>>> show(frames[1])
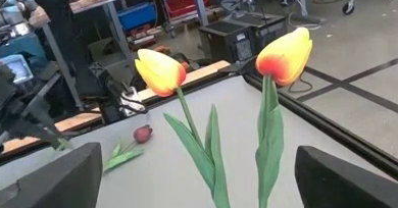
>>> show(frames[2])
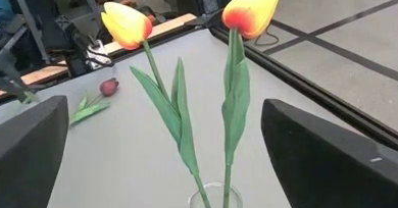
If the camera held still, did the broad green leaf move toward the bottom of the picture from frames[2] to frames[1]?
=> Yes.
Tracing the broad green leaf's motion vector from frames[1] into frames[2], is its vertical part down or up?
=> Up.
